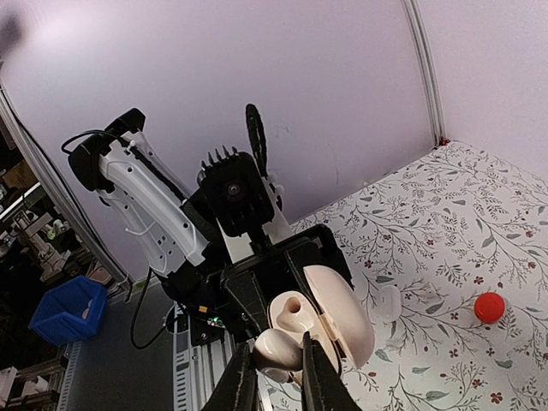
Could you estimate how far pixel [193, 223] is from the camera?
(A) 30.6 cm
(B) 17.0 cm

(A)

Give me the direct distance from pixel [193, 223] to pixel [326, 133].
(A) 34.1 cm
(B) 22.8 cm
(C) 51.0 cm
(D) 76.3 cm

(C)

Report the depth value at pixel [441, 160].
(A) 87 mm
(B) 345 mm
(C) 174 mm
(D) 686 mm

(D)

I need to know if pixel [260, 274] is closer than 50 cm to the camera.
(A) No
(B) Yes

(B)

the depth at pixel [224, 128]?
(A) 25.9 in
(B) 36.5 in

(A)

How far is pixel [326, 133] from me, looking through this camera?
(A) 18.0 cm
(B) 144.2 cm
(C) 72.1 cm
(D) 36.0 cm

(C)

